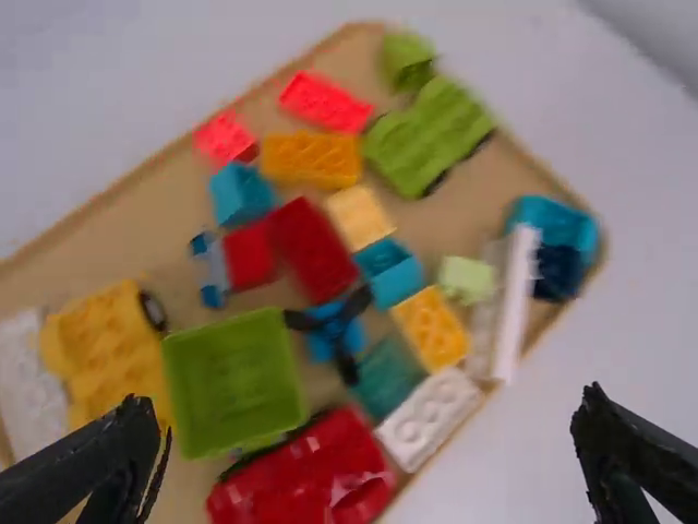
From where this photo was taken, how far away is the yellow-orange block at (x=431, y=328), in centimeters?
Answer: Roughly 26.4 centimeters from the viewpoint.
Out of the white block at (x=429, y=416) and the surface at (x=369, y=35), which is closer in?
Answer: The white block at (x=429, y=416) is closest.
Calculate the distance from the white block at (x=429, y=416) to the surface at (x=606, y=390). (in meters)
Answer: My estimate is 0.131 meters.
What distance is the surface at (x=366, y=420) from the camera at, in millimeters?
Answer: 261 millimeters, roughly.
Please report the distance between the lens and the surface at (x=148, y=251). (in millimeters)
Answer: I'd say 281 millimeters.
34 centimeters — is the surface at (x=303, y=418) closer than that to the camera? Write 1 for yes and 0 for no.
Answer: 1
